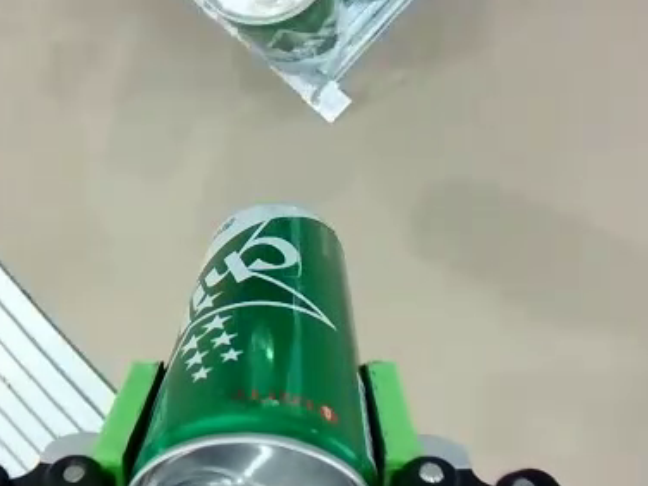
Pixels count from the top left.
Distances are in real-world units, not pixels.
The segment joining pixel x=352, y=174 and pixel x=305, y=314 has a length of 0.229 meters.
Relative to the camera, pixel x=345, y=348 sits at a depth of 0.140 meters.
Seen from the camera, of pixel x=352, y=174 and pixel x=305, y=314 the further one is pixel x=352, y=174.
The camera sees pixel x=202, y=62 at a depth of 0.358 meters.
The distance from the camera to pixel x=514, y=293 is 0.361 meters.
The distance from the camera to pixel x=504, y=157 comes out to 0.350 meters.
Looking through the camera, pixel x=112, y=135 is about 0.369 meters away.
A straight line from pixel x=202, y=62 to pixel x=514, y=293 would be 0.233 meters long.
